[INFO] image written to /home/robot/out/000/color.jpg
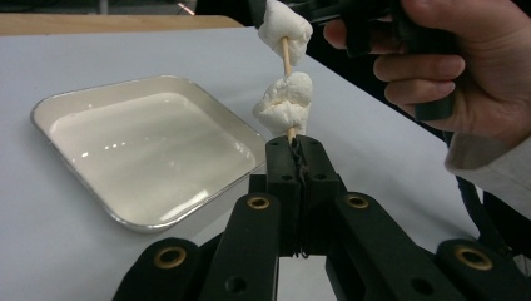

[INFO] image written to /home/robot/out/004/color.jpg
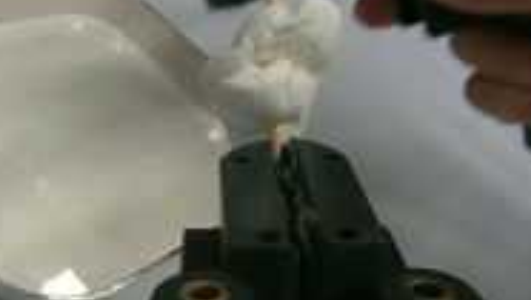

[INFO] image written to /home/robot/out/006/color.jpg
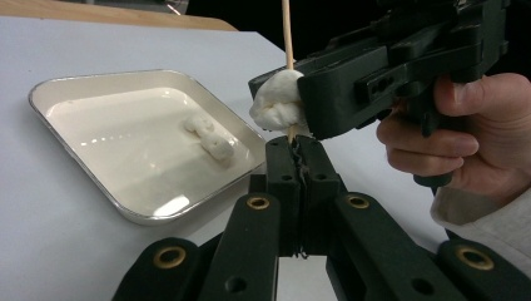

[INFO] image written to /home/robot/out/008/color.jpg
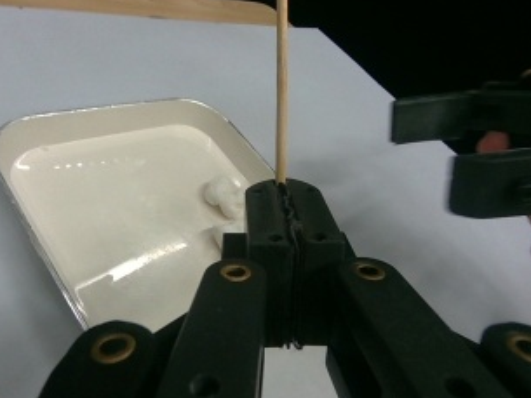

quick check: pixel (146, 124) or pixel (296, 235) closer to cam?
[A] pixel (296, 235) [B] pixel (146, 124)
A
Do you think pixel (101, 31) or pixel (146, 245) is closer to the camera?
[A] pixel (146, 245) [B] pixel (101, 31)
A
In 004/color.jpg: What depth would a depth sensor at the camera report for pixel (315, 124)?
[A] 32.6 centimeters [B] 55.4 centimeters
A
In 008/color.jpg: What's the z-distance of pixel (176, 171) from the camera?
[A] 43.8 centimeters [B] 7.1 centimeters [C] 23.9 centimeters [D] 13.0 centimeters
C
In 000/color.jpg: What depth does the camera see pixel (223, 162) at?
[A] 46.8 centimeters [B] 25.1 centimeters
B
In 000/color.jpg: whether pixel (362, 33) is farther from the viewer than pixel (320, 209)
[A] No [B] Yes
B
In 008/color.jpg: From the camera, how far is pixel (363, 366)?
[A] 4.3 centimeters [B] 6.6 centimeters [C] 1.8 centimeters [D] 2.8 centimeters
B
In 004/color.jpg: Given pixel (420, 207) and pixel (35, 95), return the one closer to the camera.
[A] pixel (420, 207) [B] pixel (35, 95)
B
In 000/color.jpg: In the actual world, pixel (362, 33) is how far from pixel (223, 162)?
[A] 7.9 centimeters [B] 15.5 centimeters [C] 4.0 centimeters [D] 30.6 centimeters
B
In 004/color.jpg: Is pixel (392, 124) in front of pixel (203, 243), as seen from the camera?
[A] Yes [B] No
B
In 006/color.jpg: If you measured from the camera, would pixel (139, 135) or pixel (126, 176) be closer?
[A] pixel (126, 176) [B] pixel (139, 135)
A
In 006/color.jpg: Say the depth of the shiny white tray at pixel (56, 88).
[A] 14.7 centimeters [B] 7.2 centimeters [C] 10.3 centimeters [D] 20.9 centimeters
D
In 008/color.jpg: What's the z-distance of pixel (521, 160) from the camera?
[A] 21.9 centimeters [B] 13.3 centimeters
B
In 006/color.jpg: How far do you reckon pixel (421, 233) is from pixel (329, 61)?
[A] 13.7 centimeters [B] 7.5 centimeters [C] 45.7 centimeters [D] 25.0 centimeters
D
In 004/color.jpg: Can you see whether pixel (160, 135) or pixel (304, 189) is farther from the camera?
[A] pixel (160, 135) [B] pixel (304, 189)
A
